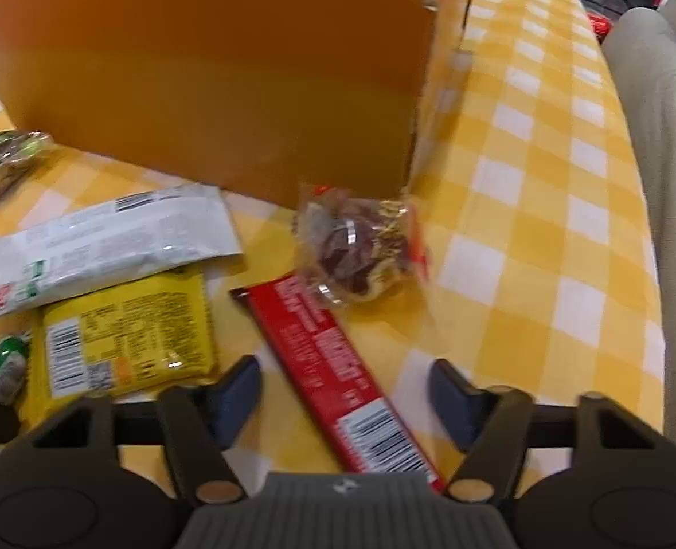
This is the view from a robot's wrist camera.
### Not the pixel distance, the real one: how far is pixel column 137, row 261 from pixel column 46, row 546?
5.7 inches

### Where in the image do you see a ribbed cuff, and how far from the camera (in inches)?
I don't see the ribbed cuff anywhere in the frame.

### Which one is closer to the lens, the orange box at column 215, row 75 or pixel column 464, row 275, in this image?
the orange box at column 215, row 75

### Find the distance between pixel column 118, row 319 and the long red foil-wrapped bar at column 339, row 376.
3.7 inches

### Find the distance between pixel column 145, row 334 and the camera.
6.3 inches

